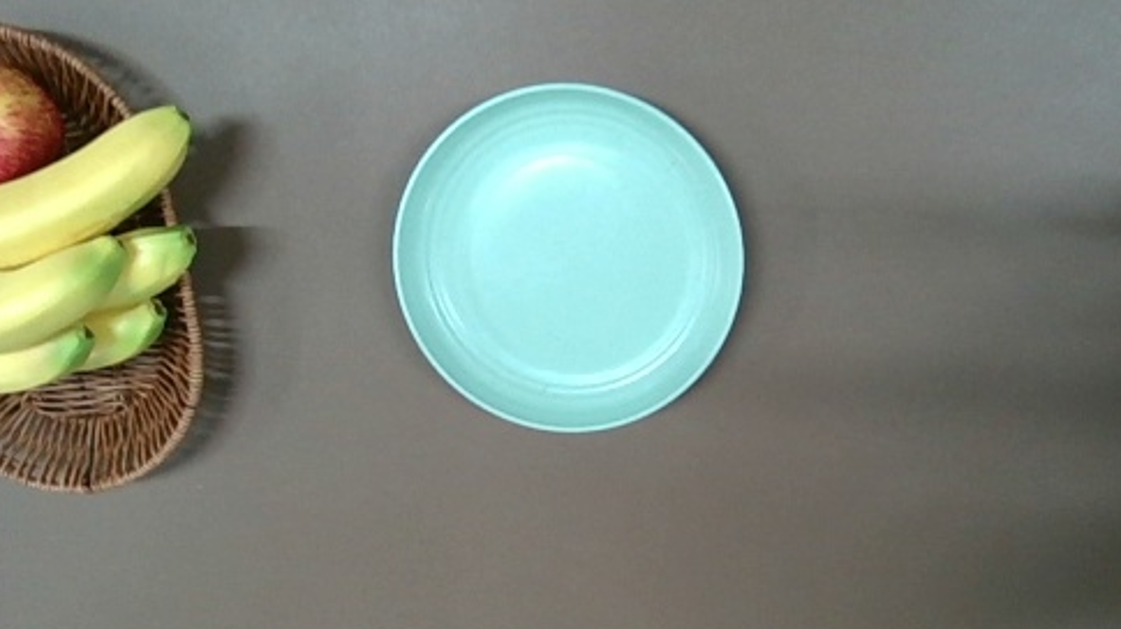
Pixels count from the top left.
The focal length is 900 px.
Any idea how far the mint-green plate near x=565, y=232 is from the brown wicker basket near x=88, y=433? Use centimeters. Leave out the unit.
33.6
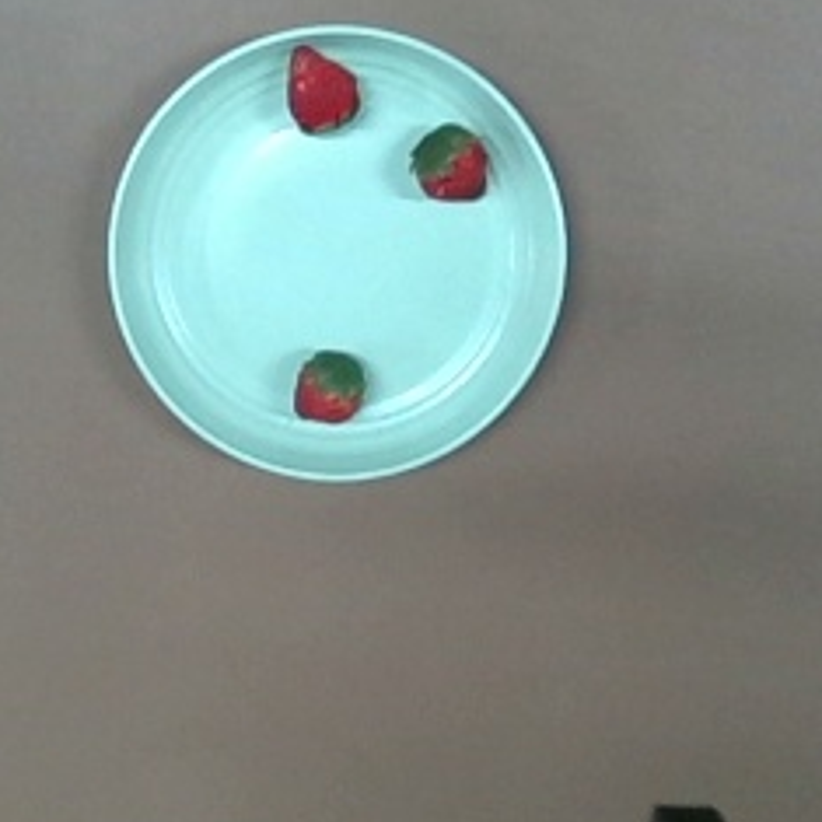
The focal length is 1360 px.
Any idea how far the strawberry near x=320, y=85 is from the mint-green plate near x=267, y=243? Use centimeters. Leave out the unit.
7.9
